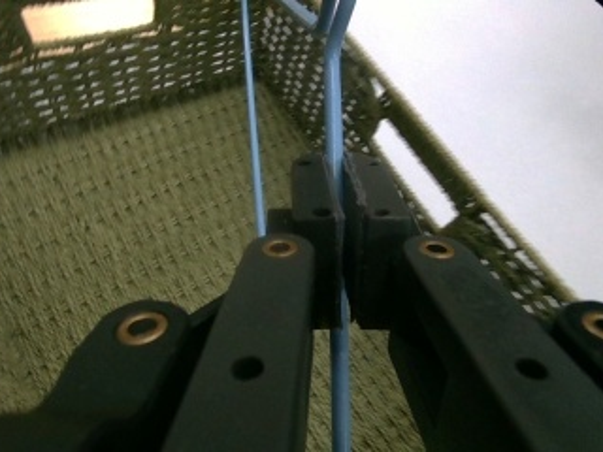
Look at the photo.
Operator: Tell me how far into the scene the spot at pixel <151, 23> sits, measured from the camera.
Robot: The spot at pixel <151, 23> sits about 11.2in away.
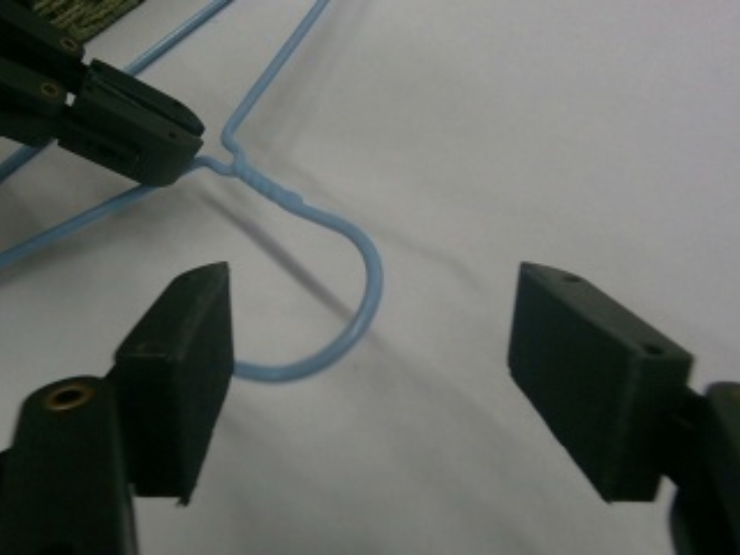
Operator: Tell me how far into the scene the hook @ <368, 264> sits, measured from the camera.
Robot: The hook @ <368, 264> sits about 7.0in away.
